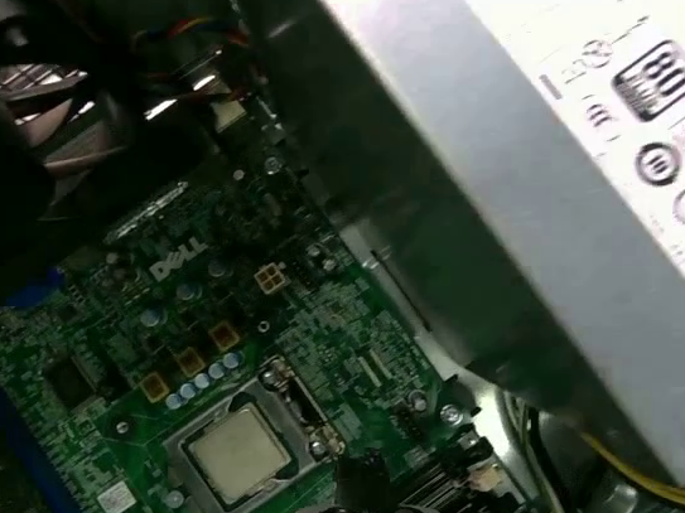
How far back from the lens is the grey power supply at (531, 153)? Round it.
roughly 8 cm

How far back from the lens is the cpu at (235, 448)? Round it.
roughly 20 cm

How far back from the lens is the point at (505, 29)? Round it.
roughly 8 cm

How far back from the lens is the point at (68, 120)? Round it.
roughly 12 cm

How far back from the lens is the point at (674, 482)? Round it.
roughly 7 cm

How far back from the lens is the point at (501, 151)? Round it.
roughly 8 cm

